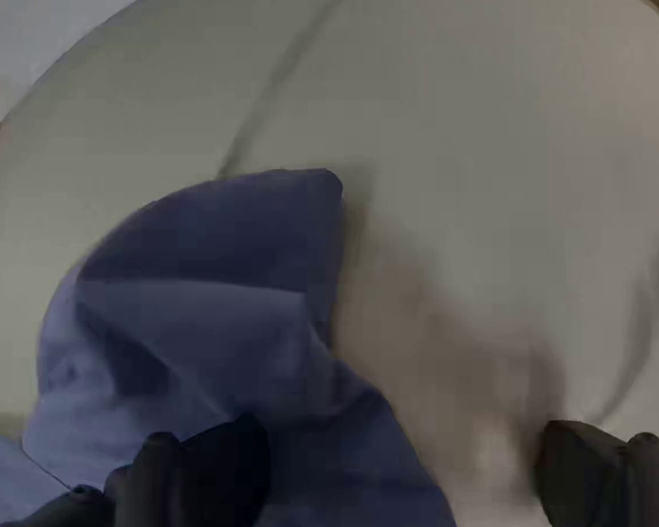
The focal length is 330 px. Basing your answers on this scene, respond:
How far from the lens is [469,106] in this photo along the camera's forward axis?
114mm

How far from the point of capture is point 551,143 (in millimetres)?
100

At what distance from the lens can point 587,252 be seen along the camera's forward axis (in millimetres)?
83

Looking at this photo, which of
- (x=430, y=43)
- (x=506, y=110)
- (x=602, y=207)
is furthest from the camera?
(x=430, y=43)

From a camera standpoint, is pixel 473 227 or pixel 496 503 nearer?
pixel 496 503

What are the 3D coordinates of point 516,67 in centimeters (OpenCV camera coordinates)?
(8.2, -9.6, 11.9)

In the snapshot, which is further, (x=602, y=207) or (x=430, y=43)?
(x=430, y=43)

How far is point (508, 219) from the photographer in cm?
9.4

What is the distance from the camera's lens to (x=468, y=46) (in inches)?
5.13

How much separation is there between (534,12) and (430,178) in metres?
0.162

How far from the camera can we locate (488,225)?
0.094m

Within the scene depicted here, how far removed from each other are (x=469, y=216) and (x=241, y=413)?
0.096 m

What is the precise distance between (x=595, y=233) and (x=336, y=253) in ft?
0.291

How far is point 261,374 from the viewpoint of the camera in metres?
0.092

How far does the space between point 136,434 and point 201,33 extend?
0.829ft

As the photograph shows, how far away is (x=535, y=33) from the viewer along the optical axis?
0.422 ft

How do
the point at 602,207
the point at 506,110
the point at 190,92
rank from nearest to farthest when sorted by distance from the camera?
the point at 602,207 → the point at 506,110 → the point at 190,92

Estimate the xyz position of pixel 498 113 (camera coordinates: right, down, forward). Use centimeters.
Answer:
(6.5, -6.2, 11.0)

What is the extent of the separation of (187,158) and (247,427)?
0.115 m

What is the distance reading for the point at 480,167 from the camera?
0.103 meters

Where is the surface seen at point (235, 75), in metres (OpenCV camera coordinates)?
(-0.055, -0.101, 0.157)

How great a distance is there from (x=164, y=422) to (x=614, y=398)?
0.147 m

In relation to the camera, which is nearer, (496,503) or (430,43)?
(496,503)
